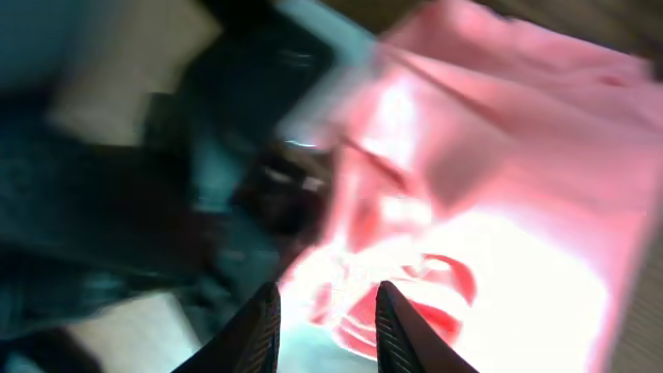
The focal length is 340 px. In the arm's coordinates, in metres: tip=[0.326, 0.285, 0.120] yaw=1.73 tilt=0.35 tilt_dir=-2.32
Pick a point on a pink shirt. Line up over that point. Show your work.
Pink shirt: pixel (497, 207)
Going straight down, the gripper lands at: (371, 211)
Offset right in the picture ≈ 0.074 m
Offset up in the picture ≈ 0.006 m
Picture right, in the arm's axes = (cos(yaw), sin(yaw)) = (cos(1.73), sin(1.73)) = (-0.159, 0.987)
Picture up, in the arm's axes = (-sin(yaw), cos(yaw)) = (-0.987, -0.159)
Move = offset right * picture right + offset up * picture up = 0.074 * (-0.159, 0.987) + 0.006 * (-0.987, -0.159) = (-0.018, 0.072) m
Target = tip + move = (0.326, 0.285) + (-0.018, 0.072) = (0.308, 0.357) m
Length of the move = sqrt((-0.018)^2 + 0.072^2) = 0.074 m
Lined up before moving (within 0.02 m)? 0.074 >= 0.02, so no
